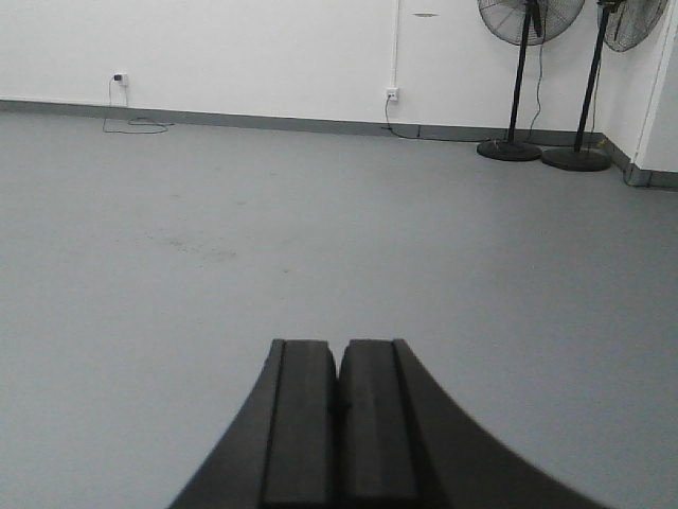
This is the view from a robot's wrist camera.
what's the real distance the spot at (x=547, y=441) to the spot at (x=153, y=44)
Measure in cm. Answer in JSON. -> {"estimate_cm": 367.7}
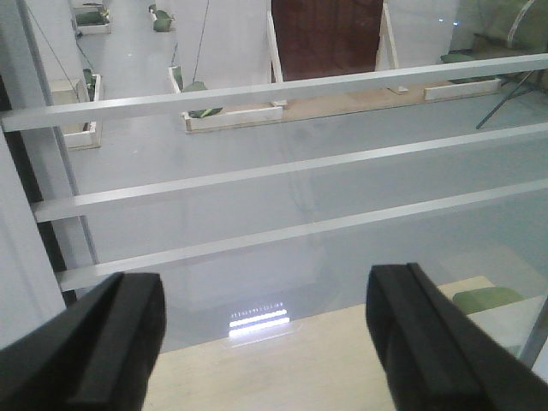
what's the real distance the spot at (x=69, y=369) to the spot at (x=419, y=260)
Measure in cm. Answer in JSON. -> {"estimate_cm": 42.3}
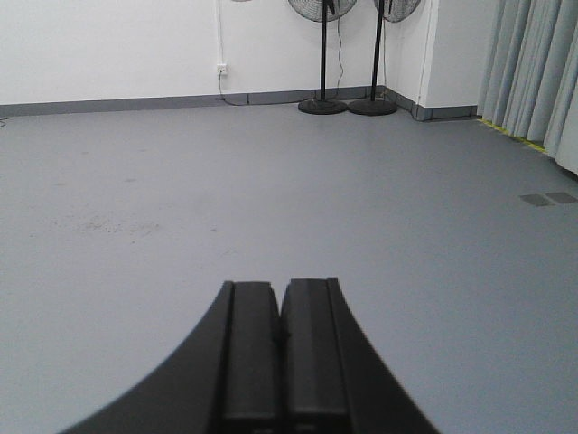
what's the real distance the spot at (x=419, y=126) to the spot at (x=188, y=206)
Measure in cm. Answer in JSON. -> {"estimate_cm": 185.0}
